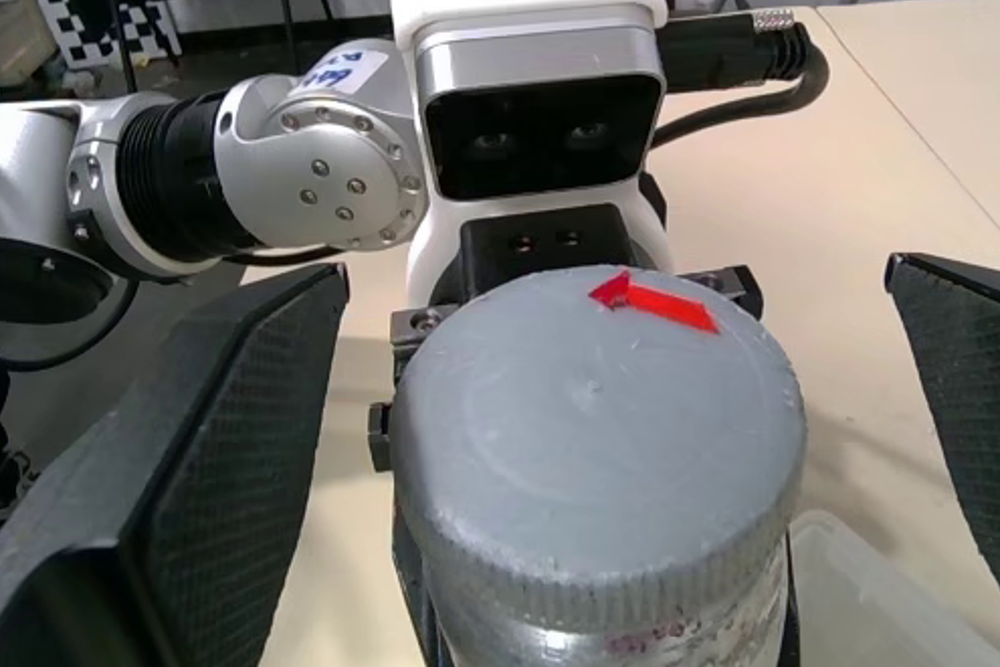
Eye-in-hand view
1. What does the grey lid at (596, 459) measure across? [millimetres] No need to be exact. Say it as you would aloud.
forty-two millimetres
